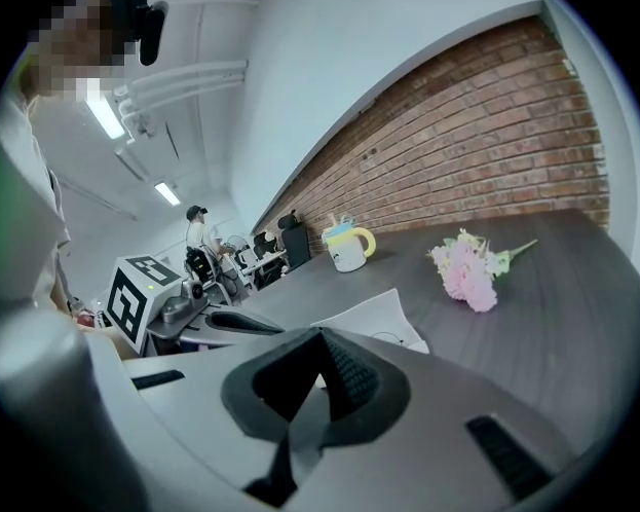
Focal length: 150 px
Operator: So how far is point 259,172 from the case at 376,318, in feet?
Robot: 6.8 ft
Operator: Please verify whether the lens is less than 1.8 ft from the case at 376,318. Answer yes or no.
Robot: yes
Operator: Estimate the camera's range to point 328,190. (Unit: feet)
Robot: 3.9 ft
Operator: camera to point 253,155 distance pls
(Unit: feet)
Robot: 5.4 ft
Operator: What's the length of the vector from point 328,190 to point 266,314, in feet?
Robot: 3.4 ft
